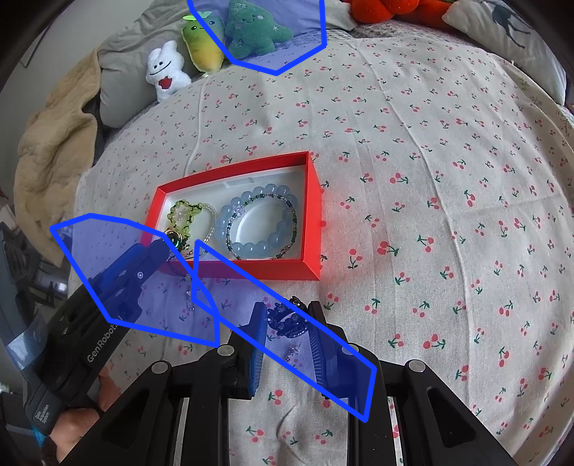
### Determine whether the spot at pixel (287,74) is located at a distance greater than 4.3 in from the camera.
yep

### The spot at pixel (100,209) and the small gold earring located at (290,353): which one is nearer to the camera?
the small gold earring located at (290,353)

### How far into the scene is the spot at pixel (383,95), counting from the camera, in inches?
9.1 in

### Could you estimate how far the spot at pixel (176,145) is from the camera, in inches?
12.6 in

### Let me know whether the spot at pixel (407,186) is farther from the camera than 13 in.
nope

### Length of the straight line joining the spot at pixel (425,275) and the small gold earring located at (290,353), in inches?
4.9 in

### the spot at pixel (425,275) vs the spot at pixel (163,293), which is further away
the spot at pixel (163,293)

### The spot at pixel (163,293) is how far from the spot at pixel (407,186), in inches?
11.3 in

